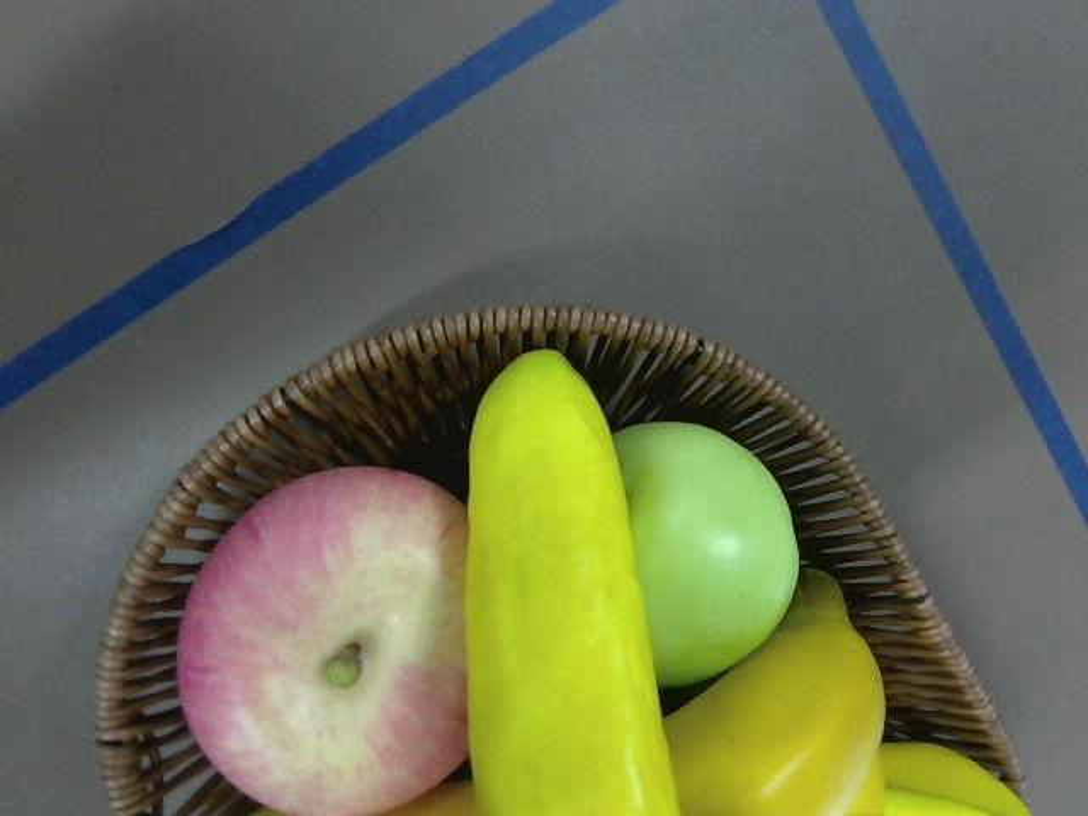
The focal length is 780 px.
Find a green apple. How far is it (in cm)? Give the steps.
Pixel: (711, 522)
Opposite edges: (693, 423), (735, 661)
Size in the image = sqrt((735 - 693)**2 + (661 - 423)**2) = 242 px
Actual size ~ 6.0 cm
Depth = focal length * actual size / size in the image = 780 * 6.0 / 242 = 19.3 cm
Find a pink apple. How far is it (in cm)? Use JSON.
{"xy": [323, 633], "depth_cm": 16.7}
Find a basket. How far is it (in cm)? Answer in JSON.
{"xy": [395, 398], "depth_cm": 21.7}
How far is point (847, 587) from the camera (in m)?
0.24
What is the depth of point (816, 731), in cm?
17.4
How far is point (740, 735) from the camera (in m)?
0.17
